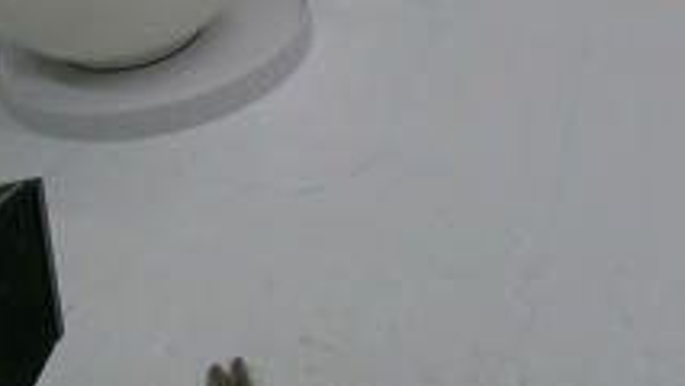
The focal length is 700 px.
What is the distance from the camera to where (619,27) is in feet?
1.16

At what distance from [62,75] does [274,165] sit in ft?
0.41

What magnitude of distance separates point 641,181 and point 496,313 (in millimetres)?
87

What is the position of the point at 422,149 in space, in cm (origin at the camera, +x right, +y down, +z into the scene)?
(3.3, -1.8, 29.2)

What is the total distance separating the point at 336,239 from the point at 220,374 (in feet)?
0.22

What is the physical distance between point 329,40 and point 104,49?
0.12 m

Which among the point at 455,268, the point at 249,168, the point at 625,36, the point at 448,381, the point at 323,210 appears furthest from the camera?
the point at 625,36

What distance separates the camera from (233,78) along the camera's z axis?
1.040 ft

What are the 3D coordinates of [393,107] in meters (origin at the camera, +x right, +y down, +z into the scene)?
(0.023, -0.039, 0.316)

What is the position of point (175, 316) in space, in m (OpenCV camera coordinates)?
(-0.056, 0.041, 0.234)

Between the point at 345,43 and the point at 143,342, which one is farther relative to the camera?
the point at 345,43

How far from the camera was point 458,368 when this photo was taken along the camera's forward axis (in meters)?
0.21

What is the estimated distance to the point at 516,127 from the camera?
0.30 m

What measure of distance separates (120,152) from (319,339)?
5.47 inches

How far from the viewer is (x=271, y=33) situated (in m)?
0.35

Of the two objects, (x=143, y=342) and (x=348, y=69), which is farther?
(x=348, y=69)

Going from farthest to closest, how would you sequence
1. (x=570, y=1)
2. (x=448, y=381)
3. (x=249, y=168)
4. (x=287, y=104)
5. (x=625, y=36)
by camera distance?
(x=570, y=1)
(x=625, y=36)
(x=287, y=104)
(x=249, y=168)
(x=448, y=381)

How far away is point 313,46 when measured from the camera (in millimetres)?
364

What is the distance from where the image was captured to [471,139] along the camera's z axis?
29.4 centimetres

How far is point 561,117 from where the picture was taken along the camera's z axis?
301 mm

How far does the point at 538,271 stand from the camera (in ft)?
0.78

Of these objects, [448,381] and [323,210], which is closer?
[448,381]
